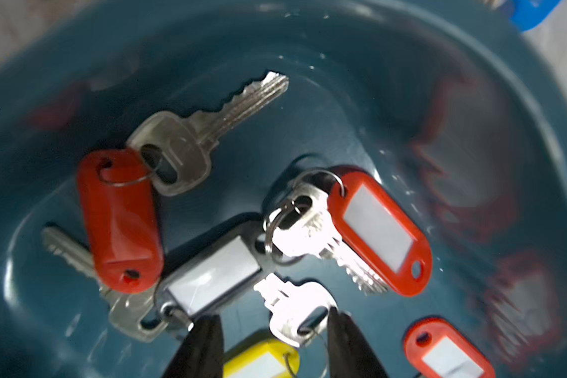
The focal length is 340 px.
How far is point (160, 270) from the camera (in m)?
0.114
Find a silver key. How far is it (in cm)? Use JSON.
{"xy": [184, 138], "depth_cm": 10.3}
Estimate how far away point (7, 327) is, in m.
0.114
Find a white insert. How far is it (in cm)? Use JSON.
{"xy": [368, 218], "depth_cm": 11.5}
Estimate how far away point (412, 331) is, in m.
0.133
